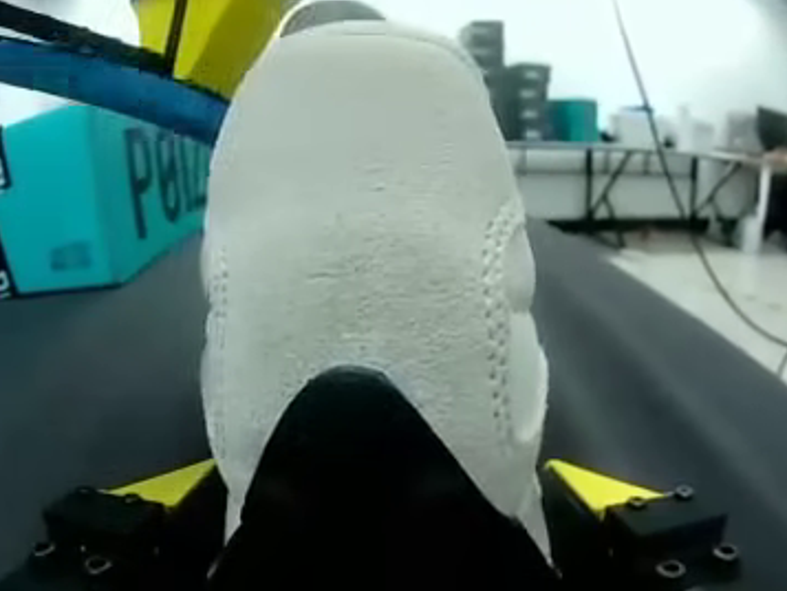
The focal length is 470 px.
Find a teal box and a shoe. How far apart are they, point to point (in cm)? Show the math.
Teal box: pixel (65, 199), depth ≈ 31.4 cm
Shoe: pixel (364, 215), depth ≈ 7.6 cm
Offset across the image ≈ 27.2 cm
Depth offset = 31.4 - 7.6 = 23.8 cm
Total distance = √(offset across the image² + depth offset²) = √(27.2² + 23.8²) = 36.1 cm
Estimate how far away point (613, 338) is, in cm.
22.0
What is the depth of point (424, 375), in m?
0.076
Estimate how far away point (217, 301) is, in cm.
8.0
